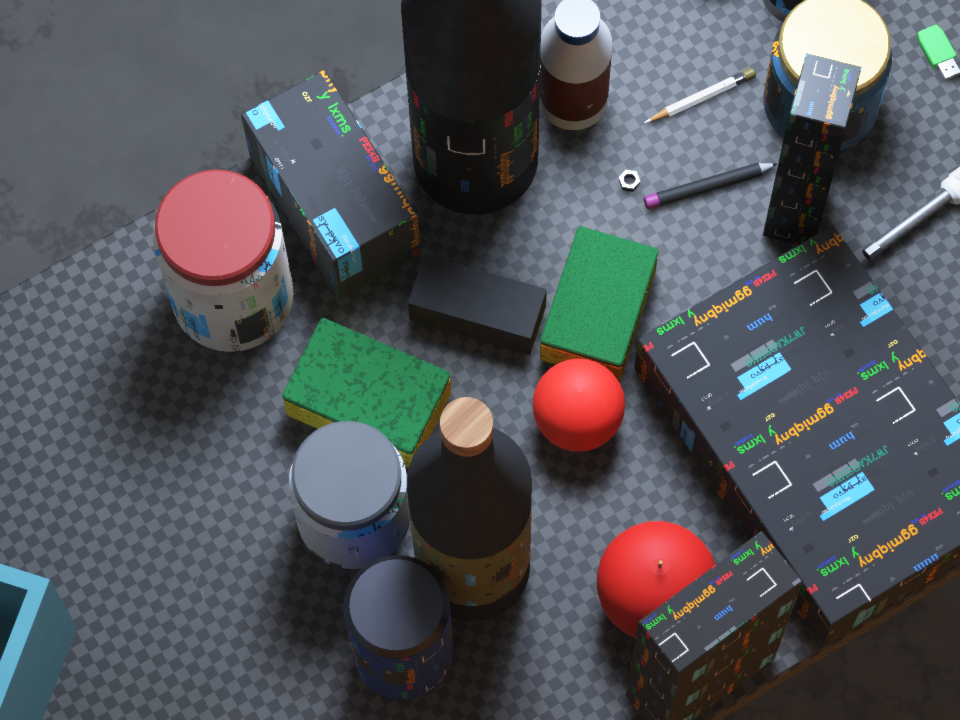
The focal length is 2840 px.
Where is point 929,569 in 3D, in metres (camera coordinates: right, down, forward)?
(0.292, 0.136, 1.845)

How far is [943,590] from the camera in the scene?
256.2cm

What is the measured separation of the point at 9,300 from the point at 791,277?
0.536m

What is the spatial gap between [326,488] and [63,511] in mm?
208

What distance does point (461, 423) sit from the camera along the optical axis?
1610 millimetres

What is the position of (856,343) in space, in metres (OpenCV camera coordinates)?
(0.249, -0.011, 1.881)

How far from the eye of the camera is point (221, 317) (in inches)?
73.92

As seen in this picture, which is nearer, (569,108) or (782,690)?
(569,108)

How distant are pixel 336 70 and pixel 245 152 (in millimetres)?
121

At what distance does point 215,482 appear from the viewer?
191.5 cm

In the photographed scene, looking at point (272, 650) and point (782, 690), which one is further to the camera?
point (782, 690)

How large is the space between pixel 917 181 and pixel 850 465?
24.3 cm

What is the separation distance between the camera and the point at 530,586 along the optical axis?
1.888 m

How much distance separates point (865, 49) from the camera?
75.20 inches

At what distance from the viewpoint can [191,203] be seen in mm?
1839

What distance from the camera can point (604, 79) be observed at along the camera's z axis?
1945mm
